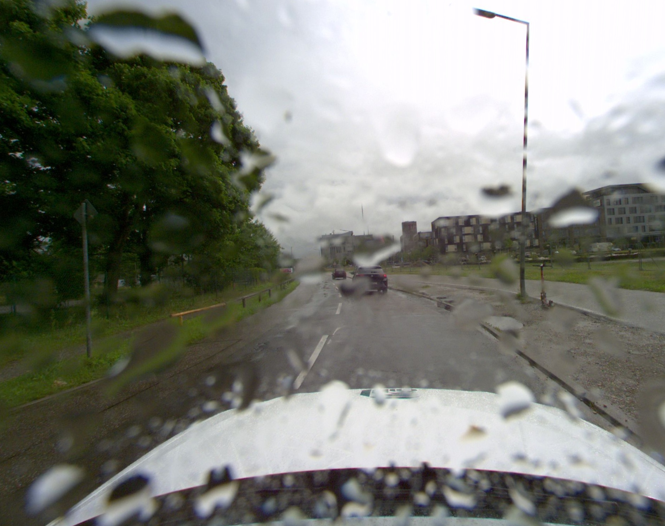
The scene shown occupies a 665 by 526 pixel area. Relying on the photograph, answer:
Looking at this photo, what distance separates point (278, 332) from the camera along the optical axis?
8.65 metres

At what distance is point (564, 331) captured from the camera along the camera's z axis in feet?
20.0

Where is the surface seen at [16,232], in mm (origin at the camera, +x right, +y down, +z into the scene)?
(-15255, -1488, 19530)

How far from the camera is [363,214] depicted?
129ft

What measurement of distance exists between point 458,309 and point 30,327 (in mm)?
16246

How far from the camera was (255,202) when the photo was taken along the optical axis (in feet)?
68.0

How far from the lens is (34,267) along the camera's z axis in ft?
86.6

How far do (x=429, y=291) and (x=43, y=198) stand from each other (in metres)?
15.7

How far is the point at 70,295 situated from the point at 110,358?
2358cm

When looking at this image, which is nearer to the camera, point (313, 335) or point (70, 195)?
point (313, 335)

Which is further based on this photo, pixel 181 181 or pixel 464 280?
pixel 464 280

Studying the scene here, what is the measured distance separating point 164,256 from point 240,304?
1412cm

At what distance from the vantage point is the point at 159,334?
31.3 feet

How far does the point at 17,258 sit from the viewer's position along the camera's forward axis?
67.8 ft

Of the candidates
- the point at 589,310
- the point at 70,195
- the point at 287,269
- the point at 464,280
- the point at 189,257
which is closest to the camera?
the point at 589,310

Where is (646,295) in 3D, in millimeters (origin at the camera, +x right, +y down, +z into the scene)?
(8667, 883, 8343)

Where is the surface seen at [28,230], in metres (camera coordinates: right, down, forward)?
(-16.42, -1.78, 21.76)

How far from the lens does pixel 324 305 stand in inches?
539

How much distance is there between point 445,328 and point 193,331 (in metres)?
6.41

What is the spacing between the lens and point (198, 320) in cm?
1176

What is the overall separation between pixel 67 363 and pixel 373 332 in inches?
215

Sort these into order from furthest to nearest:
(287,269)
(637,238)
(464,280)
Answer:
(287,269)
(464,280)
(637,238)

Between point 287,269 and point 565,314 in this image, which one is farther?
point 287,269
